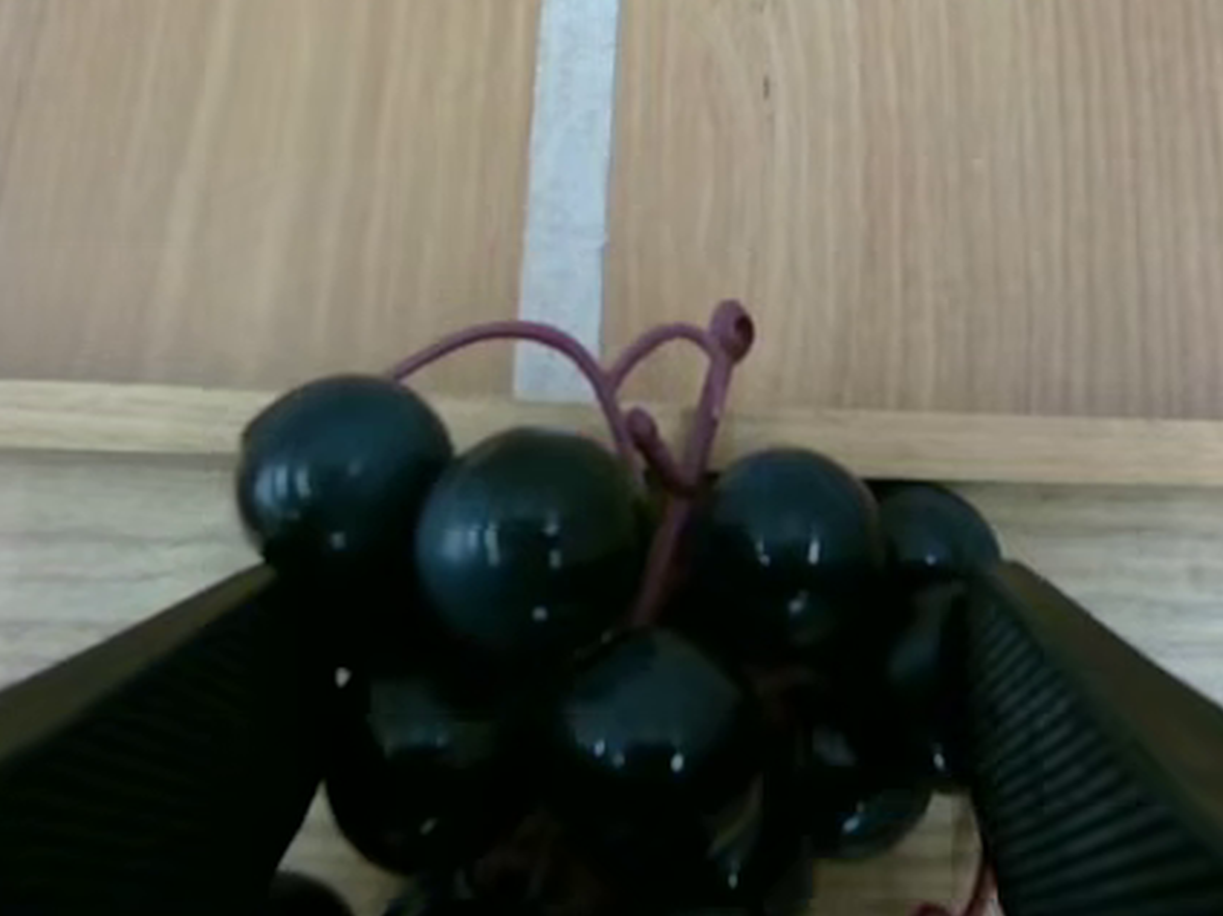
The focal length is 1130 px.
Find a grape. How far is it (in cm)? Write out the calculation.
Position in the image: (611, 602)
Edges: (429, 614), (631, 480)
Apparent span = sqrt((631 - 429)^2 + (614 - 480)^2) = 242 px
Real span: about 2.1 cm
Distance = focal length * real span / apparent span = 1130 * 2.1 / 242 = 9.8 cm
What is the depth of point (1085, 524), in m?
0.145
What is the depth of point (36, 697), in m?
0.079
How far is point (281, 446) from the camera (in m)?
0.102
